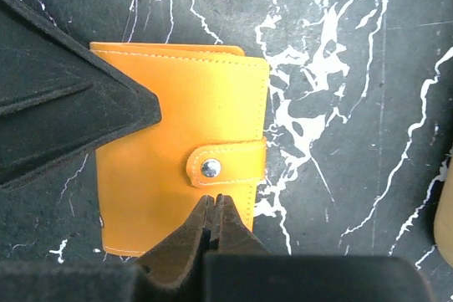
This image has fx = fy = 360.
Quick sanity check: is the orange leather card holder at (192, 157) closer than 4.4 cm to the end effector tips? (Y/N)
Y.

